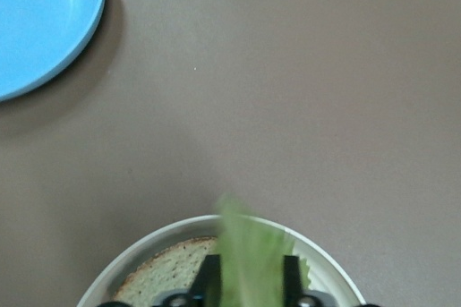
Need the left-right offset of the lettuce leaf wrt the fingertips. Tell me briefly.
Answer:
The side-to-side move that centers the gripper on the lettuce leaf is 0.3 cm left.
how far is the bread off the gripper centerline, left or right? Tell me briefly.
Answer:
Measured sideways from the fingers, the position of the bread is 5.5 cm left.
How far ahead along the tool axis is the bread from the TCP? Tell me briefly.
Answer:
Along the tool axis, the bread sits beyond the tool tip by 5.7 cm.
